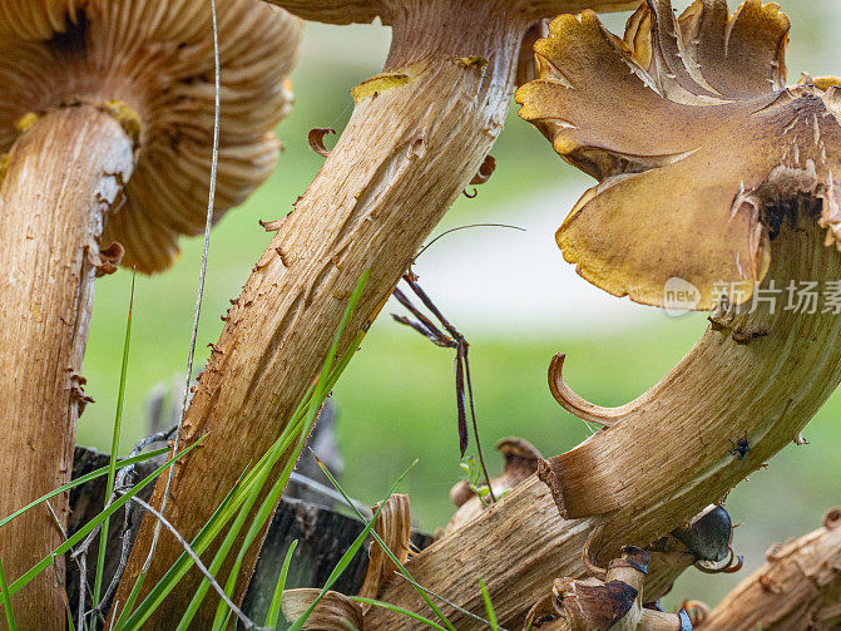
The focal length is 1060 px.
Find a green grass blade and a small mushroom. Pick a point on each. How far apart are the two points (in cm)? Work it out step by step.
Green grass blade: at (112, 454), depth ~ 15.1 cm
Small mushroom: at (609, 600), depth ~ 15.2 cm
Gap in the image plane ~ 7.4 cm
Depth gap = 15.2 - 15.1 = 0.1 cm
Distance = sqrt(gap in the image plane**2 + depth gap**2) = sqrt(7.4**2 + 0.1**2) = 7.4 cm
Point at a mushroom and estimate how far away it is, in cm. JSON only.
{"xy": [806, 582], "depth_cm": 18.6}
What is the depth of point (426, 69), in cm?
17.6
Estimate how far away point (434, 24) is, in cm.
18.1
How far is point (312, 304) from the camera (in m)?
0.167
